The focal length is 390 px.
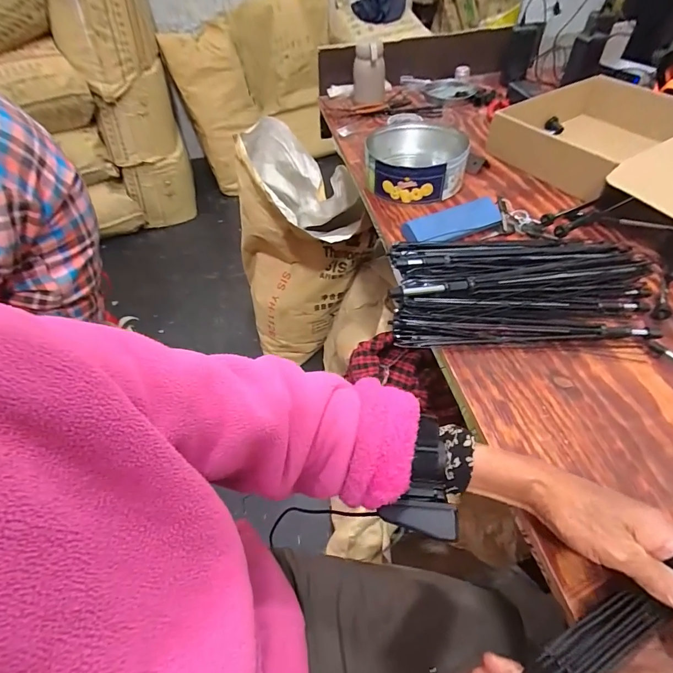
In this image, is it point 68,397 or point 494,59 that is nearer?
point 68,397

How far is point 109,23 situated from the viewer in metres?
1.746

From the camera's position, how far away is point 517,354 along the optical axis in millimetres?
499

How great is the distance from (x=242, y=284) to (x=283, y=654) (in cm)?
171.3

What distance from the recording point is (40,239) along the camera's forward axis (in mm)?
731

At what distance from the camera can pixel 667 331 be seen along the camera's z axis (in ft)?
1.706

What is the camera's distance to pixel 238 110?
7.372 ft

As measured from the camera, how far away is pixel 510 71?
47.49 inches

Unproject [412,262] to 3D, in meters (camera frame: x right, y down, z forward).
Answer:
(0.111, -0.108, 0.574)

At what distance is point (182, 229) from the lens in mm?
2316

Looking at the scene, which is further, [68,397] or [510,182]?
[510,182]

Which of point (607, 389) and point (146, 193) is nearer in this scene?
point (607, 389)

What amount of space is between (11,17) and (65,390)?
2417 mm

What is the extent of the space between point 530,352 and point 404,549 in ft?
2.015

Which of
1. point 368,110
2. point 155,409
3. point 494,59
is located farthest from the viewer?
point 494,59

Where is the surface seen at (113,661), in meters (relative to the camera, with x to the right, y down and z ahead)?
(-0.106, 0.154, 0.187)

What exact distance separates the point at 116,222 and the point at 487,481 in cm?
244.0

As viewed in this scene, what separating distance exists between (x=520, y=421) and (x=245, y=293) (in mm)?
1659

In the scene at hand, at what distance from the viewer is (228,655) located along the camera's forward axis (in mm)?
241

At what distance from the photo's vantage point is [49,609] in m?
0.166

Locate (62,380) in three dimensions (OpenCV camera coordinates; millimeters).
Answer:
(-132, 21, 189)

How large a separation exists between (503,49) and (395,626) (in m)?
1.456

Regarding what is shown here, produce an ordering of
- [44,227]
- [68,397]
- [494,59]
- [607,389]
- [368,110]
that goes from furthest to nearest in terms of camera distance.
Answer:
[494,59], [368,110], [44,227], [607,389], [68,397]
